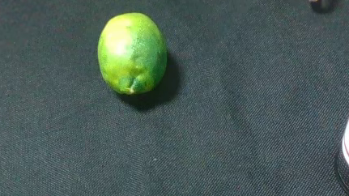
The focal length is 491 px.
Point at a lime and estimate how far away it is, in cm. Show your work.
Pixel: (133, 53)
Edges: (132, 13), (132, 94)
Span in the image = 94 - 13 = 81 px
Physical span ~ 7.5 cm
Depth = focal length * physical span / span in the image = 491 * 7.5 / 81 = 45.5 cm
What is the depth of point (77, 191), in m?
0.418
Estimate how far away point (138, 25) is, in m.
0.439
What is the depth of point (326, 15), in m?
0.507
